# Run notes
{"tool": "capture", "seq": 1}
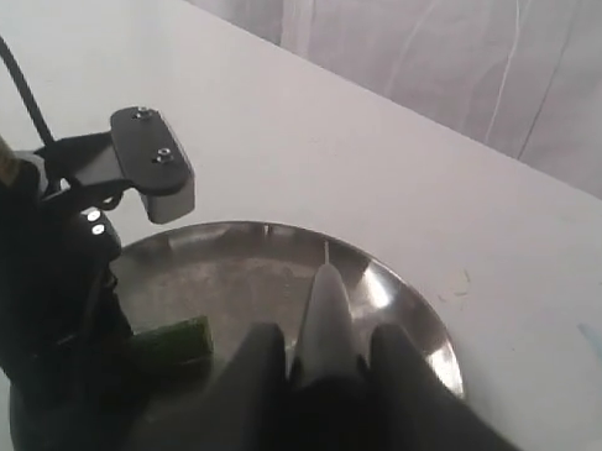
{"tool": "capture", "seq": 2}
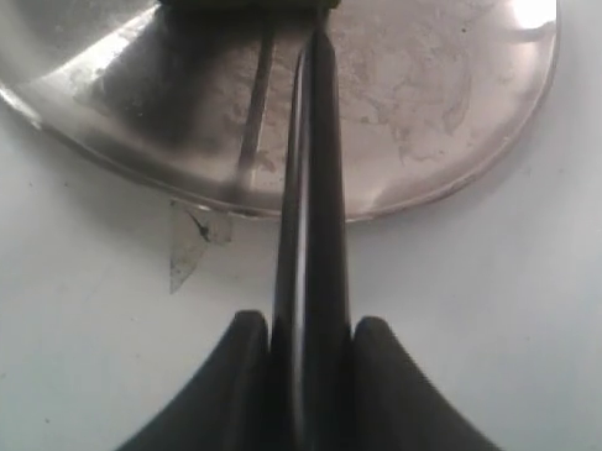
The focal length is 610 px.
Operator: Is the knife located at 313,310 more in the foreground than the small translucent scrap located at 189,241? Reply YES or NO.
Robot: YES
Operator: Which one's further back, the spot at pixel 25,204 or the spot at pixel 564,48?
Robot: The spot at pixel 564,48
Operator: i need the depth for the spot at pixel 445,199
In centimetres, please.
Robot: About 23.9 centimeters
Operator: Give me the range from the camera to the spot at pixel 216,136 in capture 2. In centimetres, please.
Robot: About 21.8 centimeters
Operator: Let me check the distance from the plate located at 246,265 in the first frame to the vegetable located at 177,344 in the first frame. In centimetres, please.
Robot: About 9.9 centimeters
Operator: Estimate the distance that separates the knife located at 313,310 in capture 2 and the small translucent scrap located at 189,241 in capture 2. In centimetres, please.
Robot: About 9.9 centimeters
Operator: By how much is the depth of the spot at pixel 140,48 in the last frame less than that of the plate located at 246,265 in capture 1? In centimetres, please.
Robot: 22.6 centimeters
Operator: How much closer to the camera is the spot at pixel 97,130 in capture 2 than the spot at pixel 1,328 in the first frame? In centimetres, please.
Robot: 5.4 centimeters
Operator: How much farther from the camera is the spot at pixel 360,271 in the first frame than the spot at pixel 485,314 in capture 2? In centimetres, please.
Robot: 22.3 centimeters
